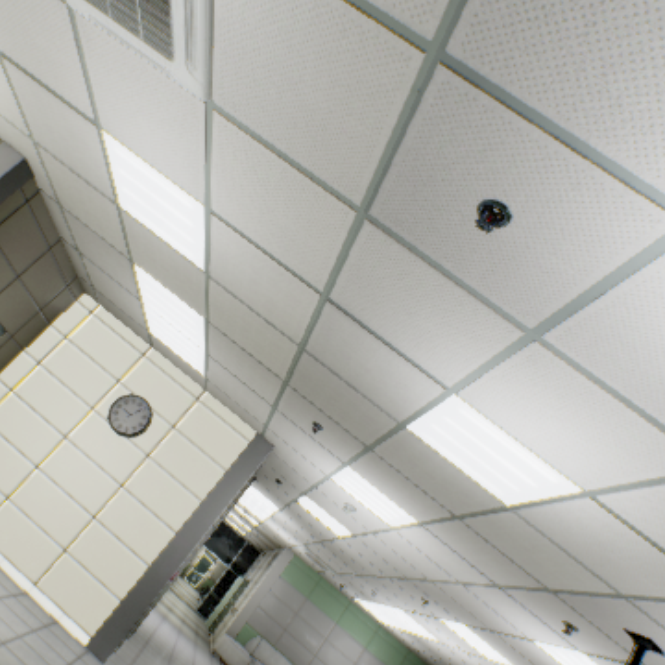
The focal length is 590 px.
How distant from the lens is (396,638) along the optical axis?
1613 centimetres

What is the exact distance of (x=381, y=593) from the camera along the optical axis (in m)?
11.9

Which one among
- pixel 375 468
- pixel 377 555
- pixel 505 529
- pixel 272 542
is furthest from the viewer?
pixel 272 542

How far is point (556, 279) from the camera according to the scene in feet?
8.36

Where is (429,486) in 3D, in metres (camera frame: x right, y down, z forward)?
(0.84, 1.38, 5.41)

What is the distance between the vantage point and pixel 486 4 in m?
1.85

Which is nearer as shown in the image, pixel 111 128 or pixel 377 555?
pixel 111 128

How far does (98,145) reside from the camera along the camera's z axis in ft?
13.9

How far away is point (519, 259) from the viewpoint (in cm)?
258

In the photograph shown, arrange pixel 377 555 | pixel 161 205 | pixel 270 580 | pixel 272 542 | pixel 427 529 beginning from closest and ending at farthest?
pixel 161 205 → pixel 427 529 → pixel 377 555 → pixel 270 580 → pixel 272 542

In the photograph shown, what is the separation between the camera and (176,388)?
26.4 feet

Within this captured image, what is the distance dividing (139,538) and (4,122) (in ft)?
16.6

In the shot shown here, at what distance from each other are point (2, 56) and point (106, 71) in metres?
1.36

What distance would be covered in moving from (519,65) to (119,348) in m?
7.23

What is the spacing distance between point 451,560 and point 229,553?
61.3 ft

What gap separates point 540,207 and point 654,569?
2.87 m

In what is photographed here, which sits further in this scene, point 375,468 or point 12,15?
point 375,468

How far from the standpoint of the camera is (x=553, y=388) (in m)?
3.15

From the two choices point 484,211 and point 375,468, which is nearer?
point 484,211

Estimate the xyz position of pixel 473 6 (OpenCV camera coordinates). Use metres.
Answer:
(0.42, -1.00, 1.87)

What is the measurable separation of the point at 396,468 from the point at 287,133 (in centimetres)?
362

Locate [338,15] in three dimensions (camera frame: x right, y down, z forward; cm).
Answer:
(1, -116, 217)

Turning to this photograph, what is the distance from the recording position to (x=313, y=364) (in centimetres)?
492
